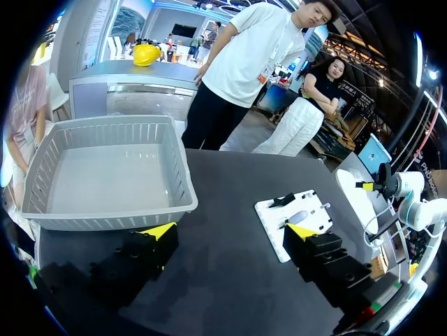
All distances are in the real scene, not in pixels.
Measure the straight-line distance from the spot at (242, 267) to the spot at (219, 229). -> It comes to 8.3 cm.
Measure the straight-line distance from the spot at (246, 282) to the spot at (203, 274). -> It comes to 7.7 cm.
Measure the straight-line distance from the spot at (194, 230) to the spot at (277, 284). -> It comes to 19.5 cm.
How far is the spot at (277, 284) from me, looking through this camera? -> It's about 21.2 cm away.
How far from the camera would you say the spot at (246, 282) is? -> The depth is 20.0 cm.
